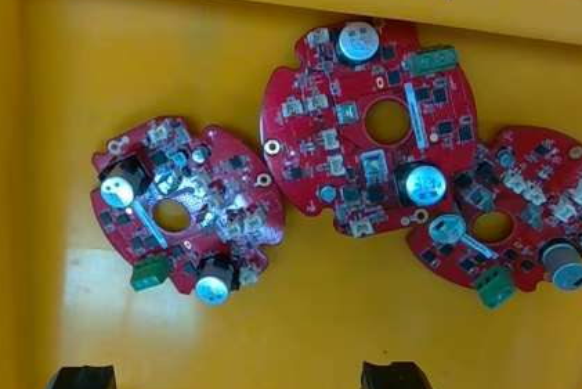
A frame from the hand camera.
### Q: distance between the green connector located at (496, 284) and the round red circuit board located at (542, 186)? Use centimeters. Roughly is fine.
Approximately 5cm.

### Is the green connector located at (496, 284) small enough across to fit a 4cm opening? Reply YES or NO.
YES.

### How far back from the lens is the round red circuit board located at (542, 186)? Use centimeters. Roughly is fine.
Approximately 24cm.

